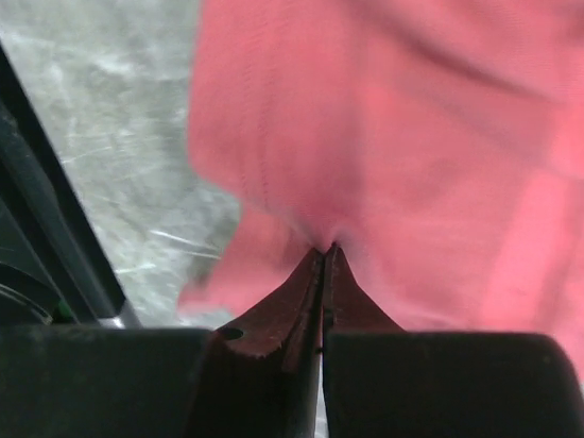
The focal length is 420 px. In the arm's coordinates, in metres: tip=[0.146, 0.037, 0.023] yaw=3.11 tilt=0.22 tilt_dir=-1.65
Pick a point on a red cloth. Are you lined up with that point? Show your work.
Red cloth: pixel (465, 129)
Where the gripper would land: (326, 232)
Error right in the image ~ 0.047 m
Error up in the image ~ 0.041 m
Image right, in the arm's axes = (cos(yaw), sin(yaw)) = (cos(3.11), sin(3.11)) = (-1.000, 0.032)
Image up, in the arm's axes = (-sin(yaw), cos(yaw)) = (-0.032, -1.000)
Move = error right * image right + error up * image up = 0.047 * (-1.000, 0.032) + 0.041 * (-0.032, -1.000) = (-0.048, -0.039) m
Target = tip + move = (0.146, 0.037) + (-0.048, -0.039) = (0.098, -0.002) m
Length of the move = sqrt((-0.048)**2 + (-0.039)**2) = 0.062 m
Lined up (within 0.02 m)? 0.062 >= 0.02, so no
